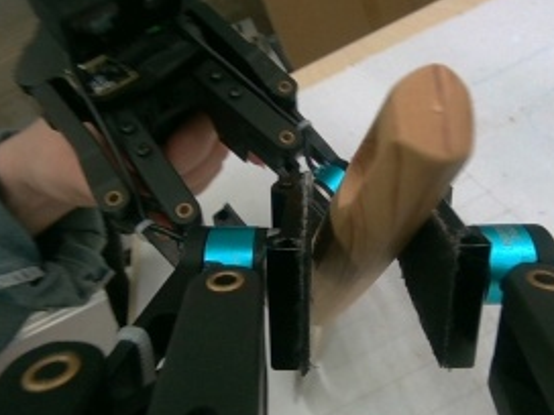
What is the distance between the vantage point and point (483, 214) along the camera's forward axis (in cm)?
24.8

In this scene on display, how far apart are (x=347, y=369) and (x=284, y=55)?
193.5cm

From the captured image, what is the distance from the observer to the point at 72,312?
4.714 ft

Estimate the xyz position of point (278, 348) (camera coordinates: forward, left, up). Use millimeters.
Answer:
(84, 0, -26)

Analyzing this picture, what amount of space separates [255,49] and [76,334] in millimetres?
1383

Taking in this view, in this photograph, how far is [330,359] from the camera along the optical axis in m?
0.225

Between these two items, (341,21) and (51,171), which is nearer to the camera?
(51,171)

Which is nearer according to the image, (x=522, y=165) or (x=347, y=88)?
(x=522, y=165)

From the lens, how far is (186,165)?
207 mm

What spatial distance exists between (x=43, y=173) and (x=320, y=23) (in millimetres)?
1682

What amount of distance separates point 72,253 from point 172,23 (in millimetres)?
171

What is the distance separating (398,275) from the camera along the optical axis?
24.5 centimetres

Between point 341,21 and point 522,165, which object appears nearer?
point 522,165

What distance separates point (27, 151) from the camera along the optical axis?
0.748 ft

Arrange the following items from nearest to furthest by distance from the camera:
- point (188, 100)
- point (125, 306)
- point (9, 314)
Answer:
point (188, 100)
point (9, 314)
point (125, 306)

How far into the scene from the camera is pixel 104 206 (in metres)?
0.143

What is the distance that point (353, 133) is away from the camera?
362 millimetres

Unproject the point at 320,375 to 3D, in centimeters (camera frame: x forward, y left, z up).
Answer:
(22.1, -2.2, -8.3)

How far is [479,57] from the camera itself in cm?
36.8

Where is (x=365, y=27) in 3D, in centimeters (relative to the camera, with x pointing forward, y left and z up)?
(175.2, -36.1, 73.4)

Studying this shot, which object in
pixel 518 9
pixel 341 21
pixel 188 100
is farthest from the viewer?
pixel 341 21

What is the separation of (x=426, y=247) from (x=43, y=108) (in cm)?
13.8

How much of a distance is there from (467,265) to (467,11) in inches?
18.77
